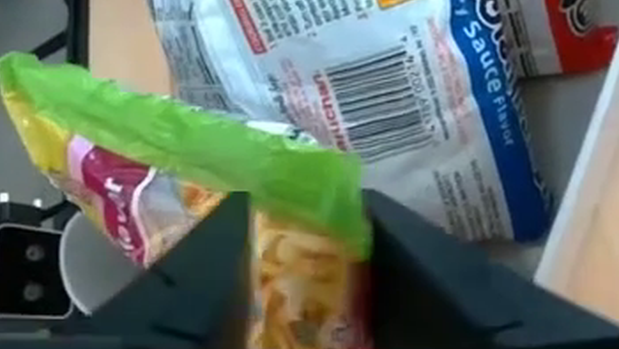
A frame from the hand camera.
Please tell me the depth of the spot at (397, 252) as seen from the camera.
8.9 centimeters
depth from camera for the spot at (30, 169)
170.7 centimeters
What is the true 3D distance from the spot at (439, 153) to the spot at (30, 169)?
178.5 centimeters
